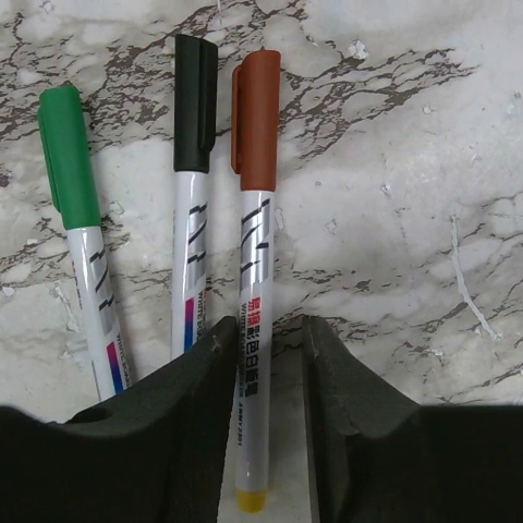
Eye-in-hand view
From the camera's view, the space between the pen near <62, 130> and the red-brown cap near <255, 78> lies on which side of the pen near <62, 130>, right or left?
right
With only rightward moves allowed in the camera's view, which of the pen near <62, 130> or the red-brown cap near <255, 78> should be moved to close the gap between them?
the pen
